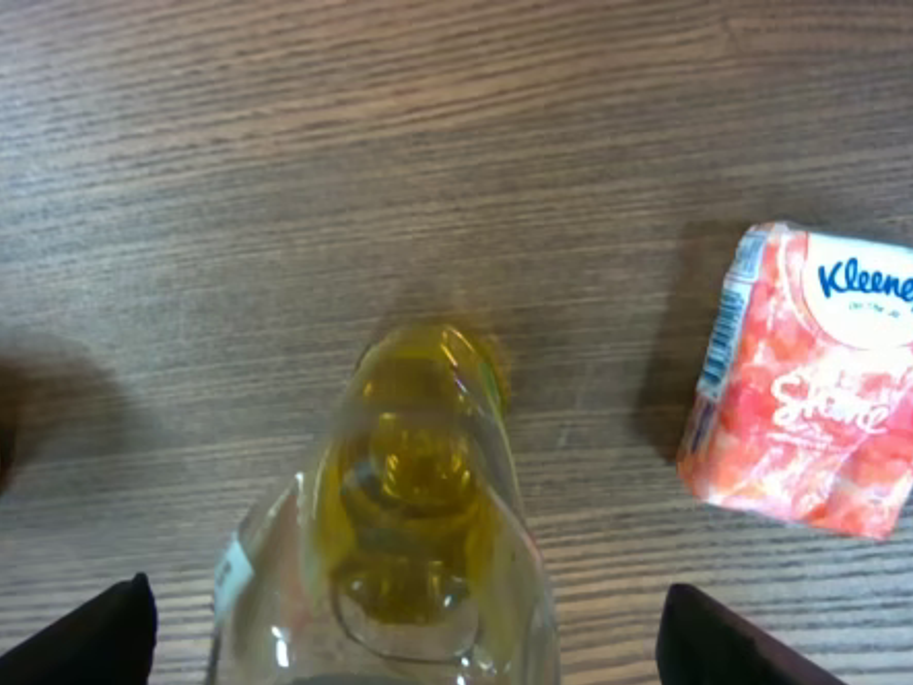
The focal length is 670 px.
How far are the pincers' tips from the orange Kleenex tissue pack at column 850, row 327, in cm? A rough figure will do. Answer: 13 cm
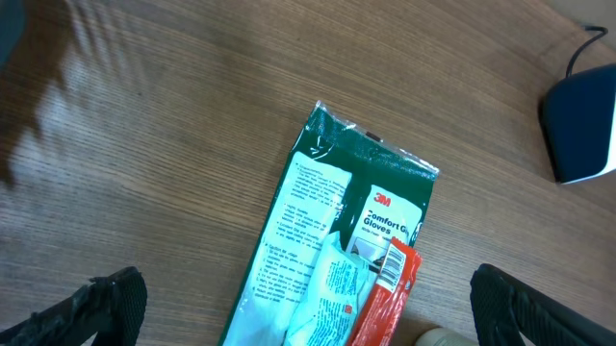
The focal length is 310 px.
How far are the pincers' tips from the packet at column 353, row 190, in cm? A rough figure will do. Answer: 17 cm
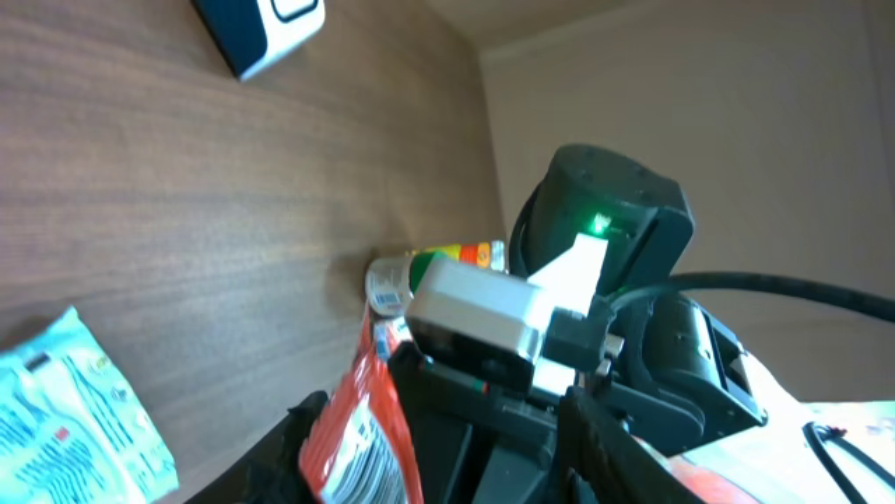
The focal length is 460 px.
How far are the pincers' tips from the packet at column 86, row 454, in cm? A rough figure will do. Answer: 23 cm
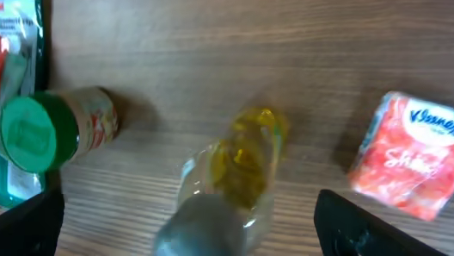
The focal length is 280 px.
How far are the pincers' tips from the bottle at column 57, row 123, in cm? A rough figure will do. Answer: 16 cm
